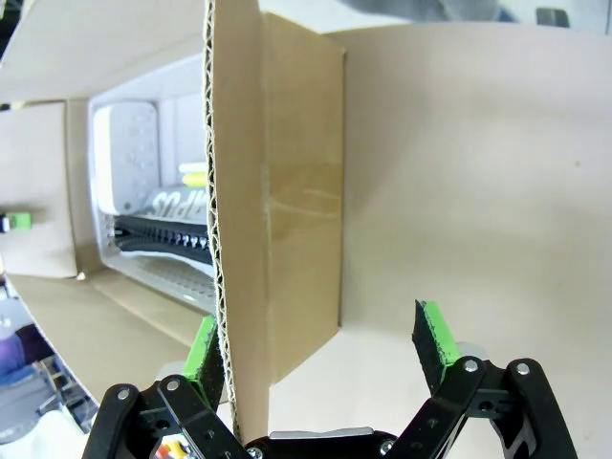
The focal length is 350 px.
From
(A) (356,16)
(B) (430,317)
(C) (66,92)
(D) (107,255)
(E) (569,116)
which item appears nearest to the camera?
(B) (430,317)

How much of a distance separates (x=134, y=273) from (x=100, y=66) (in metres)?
0.254

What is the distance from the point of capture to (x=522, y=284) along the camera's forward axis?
0.216 meters

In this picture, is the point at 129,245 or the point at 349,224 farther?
the point at 129,245

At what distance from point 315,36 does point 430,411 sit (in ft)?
0.755

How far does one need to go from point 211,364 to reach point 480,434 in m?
0.269

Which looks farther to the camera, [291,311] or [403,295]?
[403,295]

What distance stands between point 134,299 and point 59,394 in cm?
362.8

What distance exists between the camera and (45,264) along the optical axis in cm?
38.0

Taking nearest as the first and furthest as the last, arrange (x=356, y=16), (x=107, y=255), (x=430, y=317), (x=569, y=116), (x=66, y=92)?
(x=430, y=317) < (x=569, y=116) < (x=356, y=16) < (x=66, y=92) < (x=107, y=255)

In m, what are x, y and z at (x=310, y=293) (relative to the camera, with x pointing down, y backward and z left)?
(0.042, -0.259, -0.003)

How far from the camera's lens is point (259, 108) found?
16.8cm

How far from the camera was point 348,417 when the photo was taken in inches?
13.16

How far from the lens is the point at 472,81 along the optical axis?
20.7 cm

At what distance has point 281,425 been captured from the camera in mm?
400

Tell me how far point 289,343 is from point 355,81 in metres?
0.208

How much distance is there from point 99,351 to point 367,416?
259mm

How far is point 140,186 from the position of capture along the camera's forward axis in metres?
0.390

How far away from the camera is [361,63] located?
249 mm

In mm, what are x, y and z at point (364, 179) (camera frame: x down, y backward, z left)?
(-46, -272, -46)

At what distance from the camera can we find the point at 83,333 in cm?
24.2

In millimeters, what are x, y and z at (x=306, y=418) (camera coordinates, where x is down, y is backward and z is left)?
(213, -372, 0)
